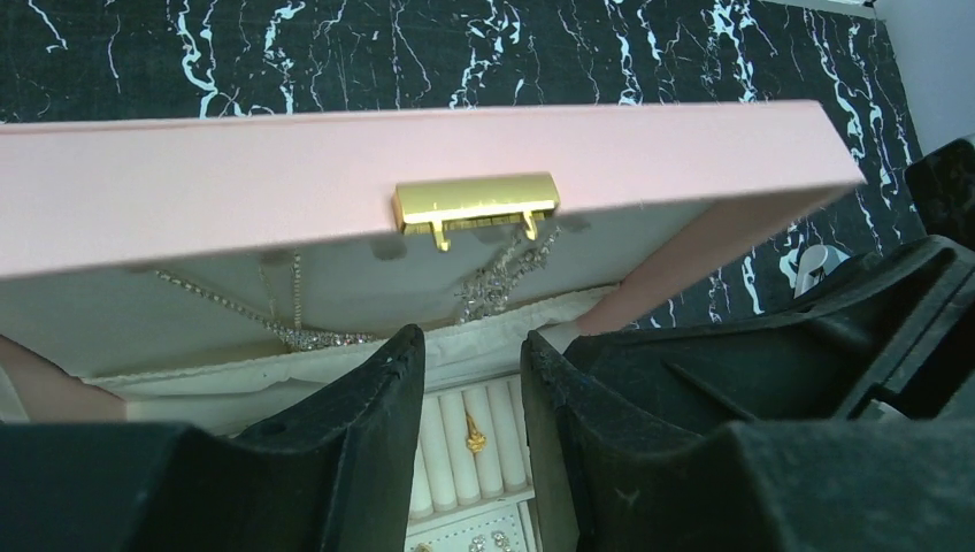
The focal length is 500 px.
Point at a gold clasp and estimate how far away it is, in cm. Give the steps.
Location: (442, 206)
Opposite edges: (397, 219), (555, 207)
Apparent span = √((555 - 397)² + (219 - 207)²) = 158 px
True span ≈ 3.1 cm
Depth = focal length × true span / apparent span = 500 × 3.1 / 158 = 9.8 cm
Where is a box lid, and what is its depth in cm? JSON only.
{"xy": [194, 200], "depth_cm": 8.4}
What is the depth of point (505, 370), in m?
0.269
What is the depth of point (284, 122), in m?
0.093
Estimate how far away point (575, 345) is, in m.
0.182
